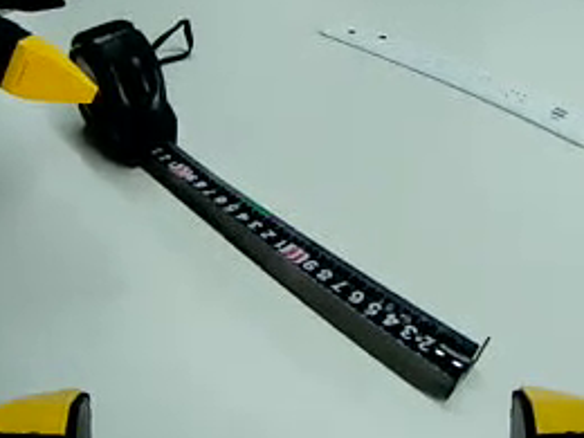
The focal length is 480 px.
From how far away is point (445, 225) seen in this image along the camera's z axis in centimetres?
26.7

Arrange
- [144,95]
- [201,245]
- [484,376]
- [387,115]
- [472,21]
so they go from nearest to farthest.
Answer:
1. [484,376]
2. [201,245]
3. [144,95]
4. [387,115]
5. [472,21]

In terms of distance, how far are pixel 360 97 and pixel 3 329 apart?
0.31 m

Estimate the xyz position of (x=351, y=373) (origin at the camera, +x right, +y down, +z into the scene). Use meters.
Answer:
(0.026, 0.068, 0.200)

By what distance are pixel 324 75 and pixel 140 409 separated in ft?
1.04

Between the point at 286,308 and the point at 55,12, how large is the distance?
0.58 meters

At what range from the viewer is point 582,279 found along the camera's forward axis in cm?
23.2

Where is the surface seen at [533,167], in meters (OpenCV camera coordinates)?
(0.173, -0.034, 0.309)

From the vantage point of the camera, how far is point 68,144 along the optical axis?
1.069 ft

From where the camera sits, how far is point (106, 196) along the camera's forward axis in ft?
0.93

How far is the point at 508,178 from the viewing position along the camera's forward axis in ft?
0.98

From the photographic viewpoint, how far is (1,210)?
0.27 metres

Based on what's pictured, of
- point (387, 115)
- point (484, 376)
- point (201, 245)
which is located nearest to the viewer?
point (484, 376)

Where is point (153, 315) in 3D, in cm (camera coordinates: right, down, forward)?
(-6.7, 4.8, 22.1)

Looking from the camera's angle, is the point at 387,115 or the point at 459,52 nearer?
the point at 387,115

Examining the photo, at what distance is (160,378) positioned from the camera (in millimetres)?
196

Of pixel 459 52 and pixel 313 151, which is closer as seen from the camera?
pixel 313 151

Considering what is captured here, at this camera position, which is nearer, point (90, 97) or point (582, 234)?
point (90, 97)

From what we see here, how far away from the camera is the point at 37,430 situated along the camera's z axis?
74 mm

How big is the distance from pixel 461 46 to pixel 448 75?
0.09 meters

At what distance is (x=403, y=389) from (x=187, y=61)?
0.35 meters

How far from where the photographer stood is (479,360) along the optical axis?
20.1 centimetres

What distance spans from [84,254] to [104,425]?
0.10 metres
